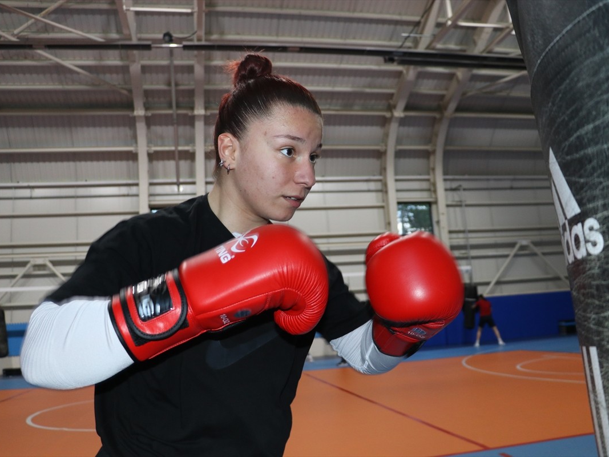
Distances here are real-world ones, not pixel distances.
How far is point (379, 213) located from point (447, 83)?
3140 millimetres

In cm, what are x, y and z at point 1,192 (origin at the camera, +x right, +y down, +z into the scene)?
(-613, -73, 1007)

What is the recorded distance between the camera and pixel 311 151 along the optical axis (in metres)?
1.28

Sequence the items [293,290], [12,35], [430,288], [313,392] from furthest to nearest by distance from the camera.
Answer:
[12,35]
[313,392]
[430,288]
[293,290]

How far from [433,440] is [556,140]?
3.04 m

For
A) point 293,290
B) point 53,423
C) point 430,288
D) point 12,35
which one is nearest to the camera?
point 293,290

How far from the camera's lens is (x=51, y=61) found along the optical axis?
29.2 feet

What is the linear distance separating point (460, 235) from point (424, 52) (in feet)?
17.0

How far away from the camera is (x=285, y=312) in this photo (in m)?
1.14

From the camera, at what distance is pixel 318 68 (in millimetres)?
9663

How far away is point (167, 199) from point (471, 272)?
22.8 feet

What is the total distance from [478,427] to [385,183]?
7922mm

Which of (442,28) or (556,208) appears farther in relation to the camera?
(442,28)

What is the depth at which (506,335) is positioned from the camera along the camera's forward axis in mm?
11003

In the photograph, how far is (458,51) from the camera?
9.76 meters

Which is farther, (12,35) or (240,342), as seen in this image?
(12,35)

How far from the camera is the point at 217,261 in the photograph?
963 mm

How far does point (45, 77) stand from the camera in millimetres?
9242

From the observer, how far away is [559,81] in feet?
2.38

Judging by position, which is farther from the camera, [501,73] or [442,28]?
[501,73]

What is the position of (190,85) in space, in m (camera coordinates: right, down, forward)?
(-2.18, -2.73, 9.51)

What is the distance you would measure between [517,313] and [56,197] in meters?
10.2

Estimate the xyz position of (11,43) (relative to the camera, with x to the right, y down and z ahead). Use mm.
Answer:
(-3985, -2516, 6768)
